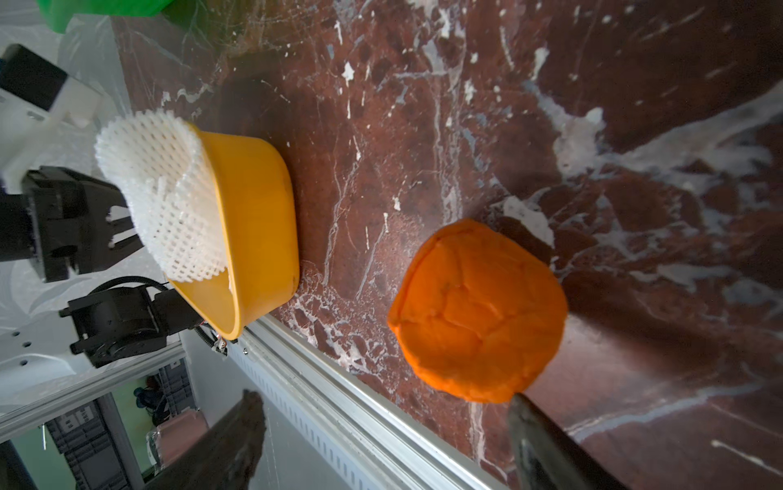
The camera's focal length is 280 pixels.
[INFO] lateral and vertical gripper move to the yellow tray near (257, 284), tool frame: left by 0.098 meters, then down by 0.031 meters
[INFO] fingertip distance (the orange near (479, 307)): 0.045 meters
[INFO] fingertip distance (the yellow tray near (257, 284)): 0.153 meters
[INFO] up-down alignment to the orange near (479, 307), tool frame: up by 0.027 meters
